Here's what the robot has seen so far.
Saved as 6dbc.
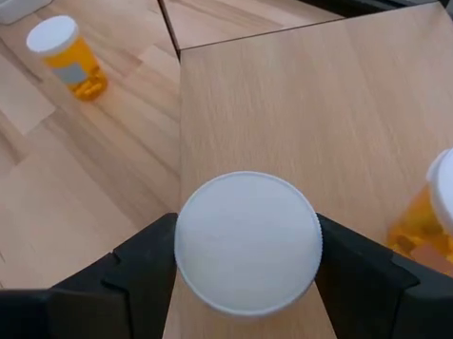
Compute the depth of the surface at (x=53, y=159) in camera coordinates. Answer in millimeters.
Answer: 277 mm
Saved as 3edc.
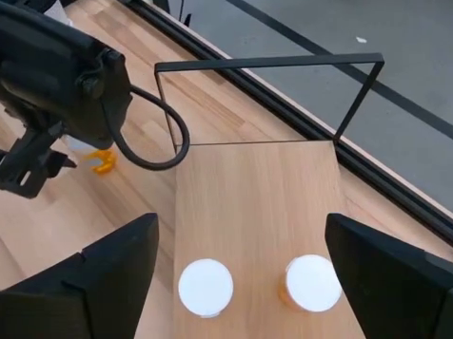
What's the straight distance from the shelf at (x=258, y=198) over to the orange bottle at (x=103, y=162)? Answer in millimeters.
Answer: 224 mm
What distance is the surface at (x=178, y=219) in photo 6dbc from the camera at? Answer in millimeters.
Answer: 98 mm
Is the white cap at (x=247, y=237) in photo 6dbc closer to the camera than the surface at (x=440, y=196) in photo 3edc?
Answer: yes
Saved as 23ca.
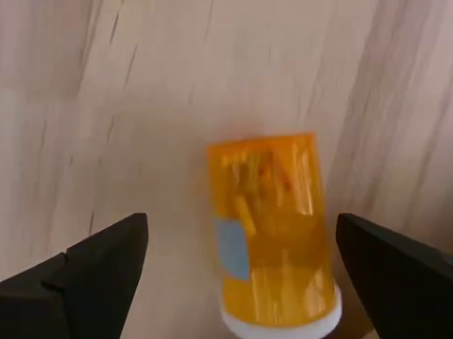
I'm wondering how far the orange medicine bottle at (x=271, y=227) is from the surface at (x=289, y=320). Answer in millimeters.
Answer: 31 mm
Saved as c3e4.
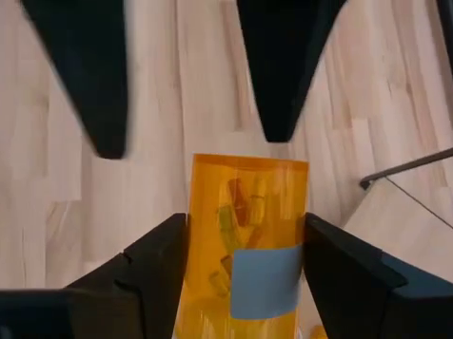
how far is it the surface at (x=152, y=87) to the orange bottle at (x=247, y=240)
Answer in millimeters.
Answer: 384 mm
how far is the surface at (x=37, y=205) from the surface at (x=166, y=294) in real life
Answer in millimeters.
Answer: 391 mm
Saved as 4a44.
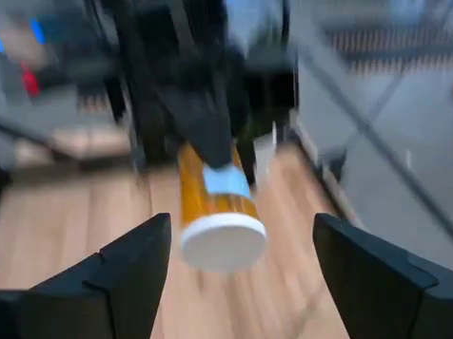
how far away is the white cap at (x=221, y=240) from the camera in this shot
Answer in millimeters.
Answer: 150 mm
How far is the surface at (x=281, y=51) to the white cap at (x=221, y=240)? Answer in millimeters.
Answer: 169 mm
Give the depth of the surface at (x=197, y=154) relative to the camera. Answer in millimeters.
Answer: 180 mm
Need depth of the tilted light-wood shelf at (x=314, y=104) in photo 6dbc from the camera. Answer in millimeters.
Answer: 204 mm
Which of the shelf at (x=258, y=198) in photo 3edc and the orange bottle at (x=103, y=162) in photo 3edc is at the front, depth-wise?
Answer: the shelf
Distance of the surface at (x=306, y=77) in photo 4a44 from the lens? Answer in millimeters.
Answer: 2609 mm
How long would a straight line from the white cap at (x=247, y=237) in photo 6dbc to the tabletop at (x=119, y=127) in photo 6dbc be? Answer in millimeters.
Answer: 227 mm
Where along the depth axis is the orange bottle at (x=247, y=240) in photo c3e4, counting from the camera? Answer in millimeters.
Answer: 86 mm
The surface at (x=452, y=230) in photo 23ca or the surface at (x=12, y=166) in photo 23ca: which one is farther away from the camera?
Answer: the surface at (x=452, y=230) in photo 23ca
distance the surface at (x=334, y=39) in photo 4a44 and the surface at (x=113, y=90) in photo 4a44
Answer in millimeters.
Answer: 3269 mm
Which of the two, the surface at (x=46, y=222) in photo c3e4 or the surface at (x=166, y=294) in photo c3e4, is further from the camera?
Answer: the surface at (x=46, y=222) in photo c3e4
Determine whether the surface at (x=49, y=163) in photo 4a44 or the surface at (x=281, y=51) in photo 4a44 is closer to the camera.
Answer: the surface at (x=281, y=51) in photo 4a44
